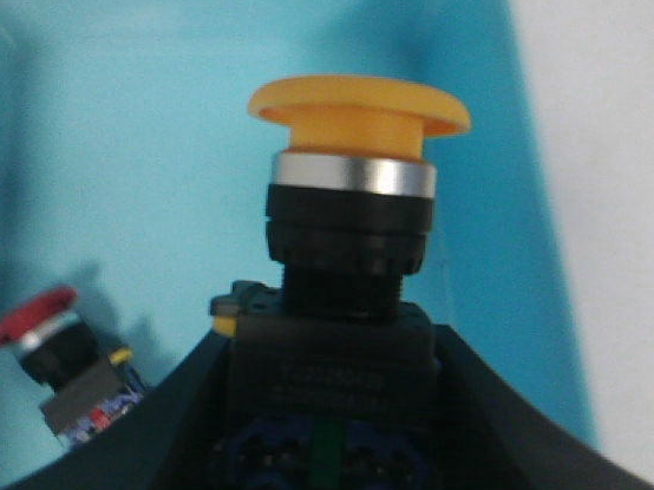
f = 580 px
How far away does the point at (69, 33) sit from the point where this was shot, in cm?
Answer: 30.0 cm
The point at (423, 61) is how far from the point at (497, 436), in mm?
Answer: 272 mm
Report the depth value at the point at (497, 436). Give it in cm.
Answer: 7.6 cm
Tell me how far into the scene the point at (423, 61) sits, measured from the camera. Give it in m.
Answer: 0.316 m
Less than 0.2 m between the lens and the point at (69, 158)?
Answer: no
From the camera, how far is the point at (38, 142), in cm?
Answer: 29.7 cm
